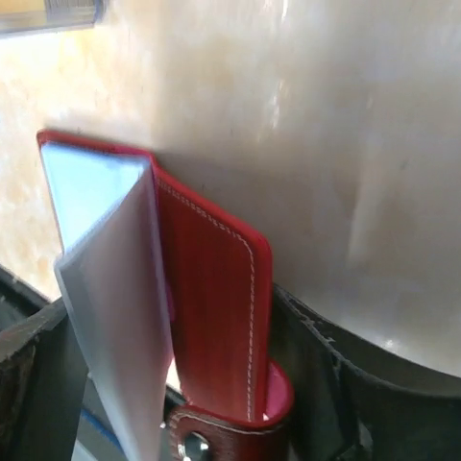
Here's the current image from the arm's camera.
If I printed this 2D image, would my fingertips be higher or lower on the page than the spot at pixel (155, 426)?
Higher
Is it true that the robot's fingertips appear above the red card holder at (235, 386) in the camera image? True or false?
True
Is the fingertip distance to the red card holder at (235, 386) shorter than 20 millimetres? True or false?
False
